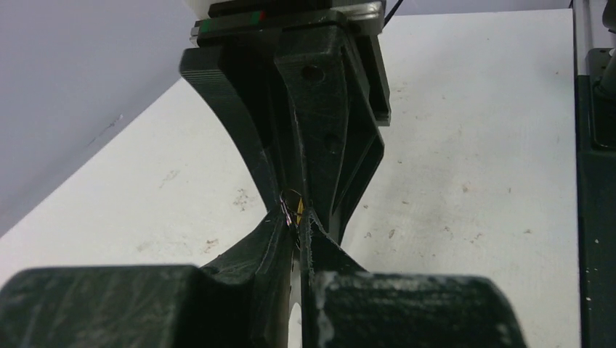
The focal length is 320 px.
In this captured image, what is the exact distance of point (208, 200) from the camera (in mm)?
423

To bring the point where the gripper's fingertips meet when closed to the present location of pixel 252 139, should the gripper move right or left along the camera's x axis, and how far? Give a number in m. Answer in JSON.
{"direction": "left", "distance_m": 0.019}

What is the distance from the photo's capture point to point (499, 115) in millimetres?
402

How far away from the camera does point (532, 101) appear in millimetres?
404

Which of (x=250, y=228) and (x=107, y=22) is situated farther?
(x=107, y=22)

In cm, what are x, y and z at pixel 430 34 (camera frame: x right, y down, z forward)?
(22.9, -26.4, 57.4)

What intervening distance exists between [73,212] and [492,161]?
588 mm

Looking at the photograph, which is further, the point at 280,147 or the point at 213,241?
the point at 213,241

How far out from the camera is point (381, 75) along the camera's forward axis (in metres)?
0.155

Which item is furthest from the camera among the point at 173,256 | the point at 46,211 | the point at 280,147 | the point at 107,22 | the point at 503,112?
the point at 107,22

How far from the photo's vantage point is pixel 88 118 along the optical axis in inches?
23.69

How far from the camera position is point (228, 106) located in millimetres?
132

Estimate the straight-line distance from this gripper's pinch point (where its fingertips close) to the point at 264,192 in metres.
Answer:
0.020

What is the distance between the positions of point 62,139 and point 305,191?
619mm

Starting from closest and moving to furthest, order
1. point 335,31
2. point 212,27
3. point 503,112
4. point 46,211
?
1. point 335,31
2. point 212,27
3. point 503,112
4. point 46,211

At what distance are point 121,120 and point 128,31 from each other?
180 millimetres

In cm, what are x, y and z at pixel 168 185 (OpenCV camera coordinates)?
(-20.3, 1.1, 46.4)

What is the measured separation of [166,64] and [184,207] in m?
0.452

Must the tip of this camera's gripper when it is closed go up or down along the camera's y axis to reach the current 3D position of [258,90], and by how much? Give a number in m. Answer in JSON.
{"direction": "up", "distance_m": 0.054}

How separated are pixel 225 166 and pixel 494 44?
47.2cm

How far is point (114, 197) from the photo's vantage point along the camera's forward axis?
47.6cm

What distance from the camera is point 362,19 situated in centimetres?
10.6

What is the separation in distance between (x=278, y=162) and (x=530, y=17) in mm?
616

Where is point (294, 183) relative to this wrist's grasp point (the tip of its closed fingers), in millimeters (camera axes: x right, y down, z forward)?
(-1, -14, 10)

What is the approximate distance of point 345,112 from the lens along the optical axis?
0.120 meters

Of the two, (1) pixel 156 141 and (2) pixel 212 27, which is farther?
(1) pixel 156 141

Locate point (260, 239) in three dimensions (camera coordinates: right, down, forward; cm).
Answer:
(-1.4, 1.9, 9.8)
